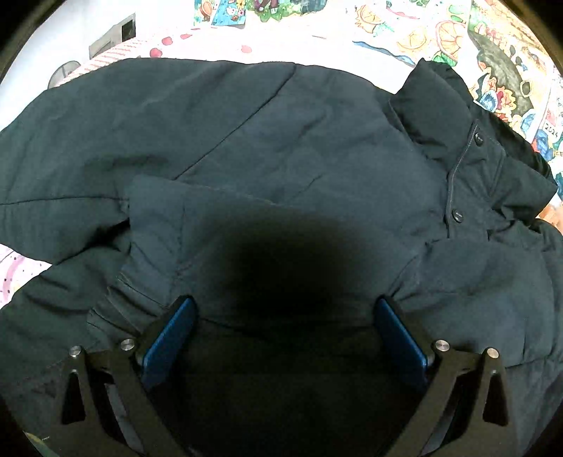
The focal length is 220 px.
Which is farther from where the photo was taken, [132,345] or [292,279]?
[292,279]

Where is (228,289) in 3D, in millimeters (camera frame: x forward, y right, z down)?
(110, -28, 27)

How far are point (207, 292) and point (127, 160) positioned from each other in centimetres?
12.4

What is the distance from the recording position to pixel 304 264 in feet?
0.368

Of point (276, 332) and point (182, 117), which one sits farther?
point (182, 117)

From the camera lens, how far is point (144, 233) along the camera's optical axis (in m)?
0.121

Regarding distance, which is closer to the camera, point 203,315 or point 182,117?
point 203,315

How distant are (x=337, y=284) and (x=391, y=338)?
1.63 inches

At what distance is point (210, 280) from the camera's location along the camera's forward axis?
11.2 cm

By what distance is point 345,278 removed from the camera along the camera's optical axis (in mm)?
113

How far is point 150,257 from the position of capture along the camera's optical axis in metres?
0.118

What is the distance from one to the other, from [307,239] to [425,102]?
0.759 feet

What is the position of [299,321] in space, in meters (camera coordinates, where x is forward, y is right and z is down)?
(0.109, 0.009, 0.044)

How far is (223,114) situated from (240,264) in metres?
0.134

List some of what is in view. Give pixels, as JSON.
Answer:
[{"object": "gathered cuff", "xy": [141, 281]}, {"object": "large black padded jacket", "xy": [317, 148]}]

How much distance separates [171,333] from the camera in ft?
0.262

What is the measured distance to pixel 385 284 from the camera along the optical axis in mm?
116

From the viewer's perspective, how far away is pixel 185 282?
0.371 ft
